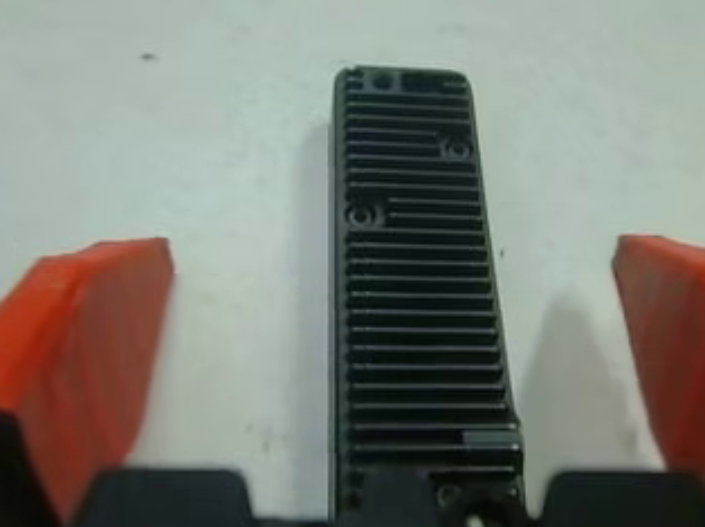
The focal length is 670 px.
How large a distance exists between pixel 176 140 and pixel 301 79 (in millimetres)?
31

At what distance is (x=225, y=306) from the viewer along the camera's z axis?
12.2cm

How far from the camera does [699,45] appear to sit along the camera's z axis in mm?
165

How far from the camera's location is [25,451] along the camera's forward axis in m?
0.076

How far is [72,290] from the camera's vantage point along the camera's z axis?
92 mm

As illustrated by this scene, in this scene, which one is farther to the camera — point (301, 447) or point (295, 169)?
point (295, 169)

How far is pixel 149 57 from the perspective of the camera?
15.4 centimetres

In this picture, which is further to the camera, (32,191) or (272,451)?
(32,191)

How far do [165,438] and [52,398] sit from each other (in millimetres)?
30

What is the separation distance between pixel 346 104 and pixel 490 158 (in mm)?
35

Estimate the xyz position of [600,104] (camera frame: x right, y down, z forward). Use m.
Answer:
(0.057, -0.036, 0.153)

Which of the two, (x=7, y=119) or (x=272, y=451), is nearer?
(x=272, y=451)

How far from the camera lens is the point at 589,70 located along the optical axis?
0.522 ft

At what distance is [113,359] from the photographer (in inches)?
3.93

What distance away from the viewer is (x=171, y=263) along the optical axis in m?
0.124

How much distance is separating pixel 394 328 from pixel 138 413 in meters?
0.043

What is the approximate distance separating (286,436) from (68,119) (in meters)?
0.082

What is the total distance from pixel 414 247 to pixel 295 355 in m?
0.028

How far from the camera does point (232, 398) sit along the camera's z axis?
0.371ft

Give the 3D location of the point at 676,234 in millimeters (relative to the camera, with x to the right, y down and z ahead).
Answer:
(67, -6, 135)

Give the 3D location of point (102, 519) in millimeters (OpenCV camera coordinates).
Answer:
(-21, 21, 55)
